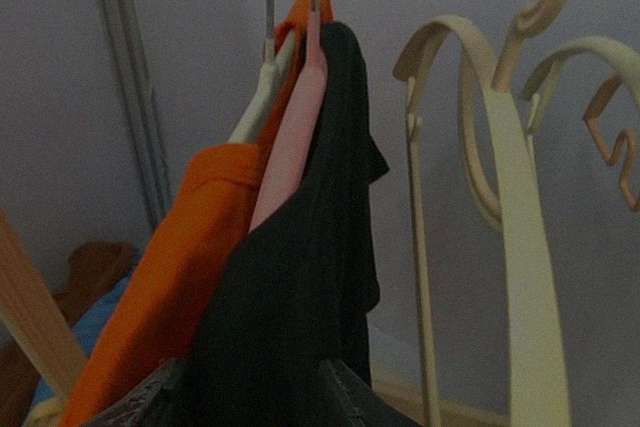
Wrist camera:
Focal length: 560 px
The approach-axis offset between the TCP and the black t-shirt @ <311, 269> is one inch.
